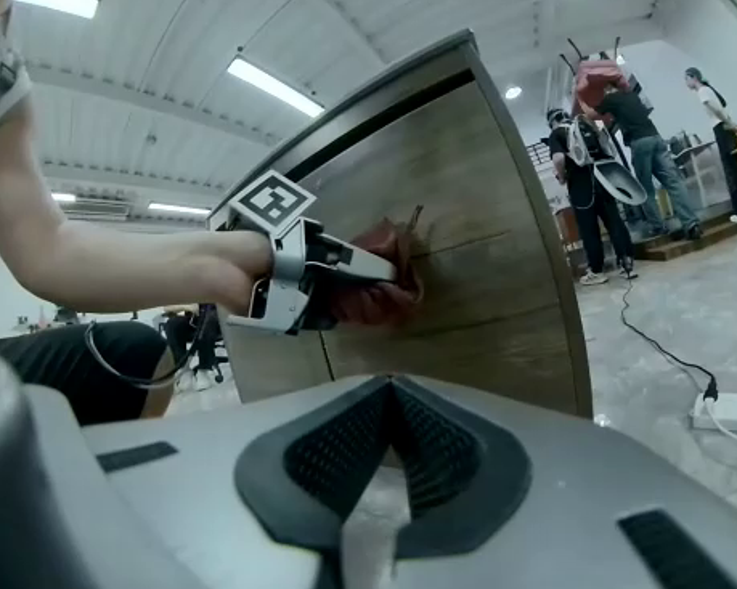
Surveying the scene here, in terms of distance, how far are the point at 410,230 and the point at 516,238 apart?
13.7cm

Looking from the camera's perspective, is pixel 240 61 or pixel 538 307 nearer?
pixel 538 307

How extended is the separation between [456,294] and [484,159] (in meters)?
0.17

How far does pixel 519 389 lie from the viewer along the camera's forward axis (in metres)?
0.26

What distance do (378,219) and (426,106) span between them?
178 millimetres

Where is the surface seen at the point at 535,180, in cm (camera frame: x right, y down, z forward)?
(18.8, -12.5, 21.6)

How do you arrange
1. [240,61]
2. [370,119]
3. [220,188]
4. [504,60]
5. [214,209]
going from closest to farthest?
[370,119] → [214,209] → [240,61] → [504,60] → [220,188]

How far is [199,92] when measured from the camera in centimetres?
184.7

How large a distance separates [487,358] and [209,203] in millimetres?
5075

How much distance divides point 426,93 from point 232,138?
3.48 meters

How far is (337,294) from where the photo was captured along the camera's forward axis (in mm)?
279

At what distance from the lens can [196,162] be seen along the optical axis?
9.946 ft

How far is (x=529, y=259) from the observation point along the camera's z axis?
0.24 meters

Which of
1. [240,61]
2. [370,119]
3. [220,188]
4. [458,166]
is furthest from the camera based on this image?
[220,188]

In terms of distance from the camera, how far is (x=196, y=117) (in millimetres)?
2081

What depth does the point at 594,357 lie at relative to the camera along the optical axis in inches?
25.86

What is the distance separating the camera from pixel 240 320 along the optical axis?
0.21 m

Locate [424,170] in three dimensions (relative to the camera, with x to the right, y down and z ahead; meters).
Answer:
(0.073, -0.164, 0.290)

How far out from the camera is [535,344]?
246 millimetres

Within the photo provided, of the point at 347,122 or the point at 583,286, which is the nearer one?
the point at 347,122

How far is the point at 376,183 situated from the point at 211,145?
3838mm

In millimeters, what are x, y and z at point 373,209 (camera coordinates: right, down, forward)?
(6, -125, 343)

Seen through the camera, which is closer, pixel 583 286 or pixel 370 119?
pixel 370 119
